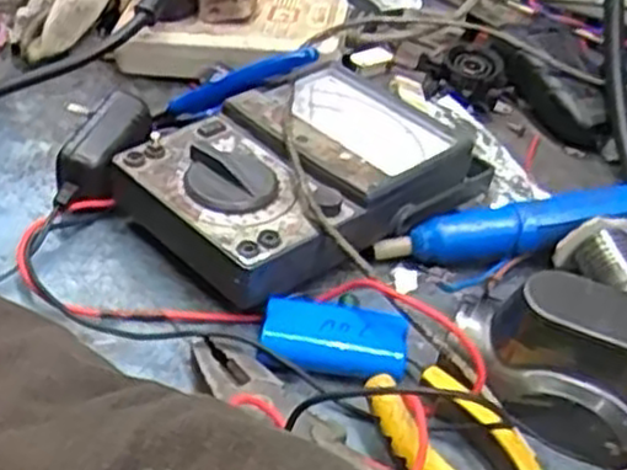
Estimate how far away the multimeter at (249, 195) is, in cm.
48.4
